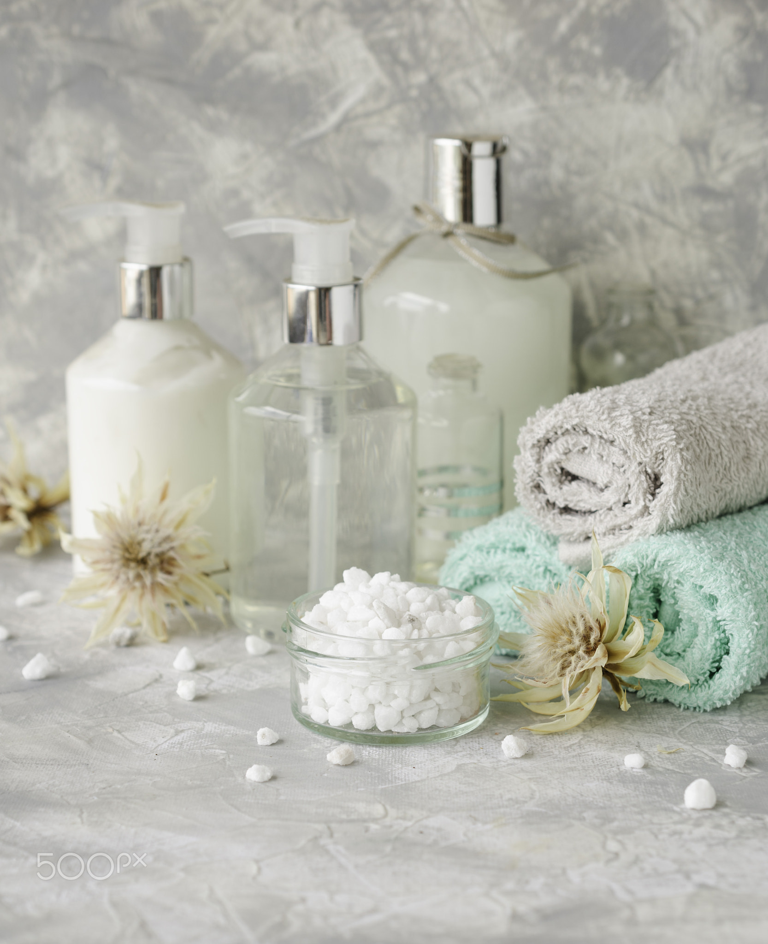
1. What distance separates the bottle with silver cap at 316,443 from the camera?
66.3 cm.
2. How far does the camera sit from the dried flower at 581,647?
58.5 cm.
3. How far does the dried flower at 581,647 sit from the glass jar of bath salt at 389,660?
7.3 cm.
4. Tell me how far into the scene the glass jar of bath salt sits, measured from the camera.
56.9 cm.
5. I'd like the distance from the camera to the beige ribbon bow.
72.2 cm.
6. Less than 110 cm between the lens and the white lotion bottle at 474,297?
Yes.
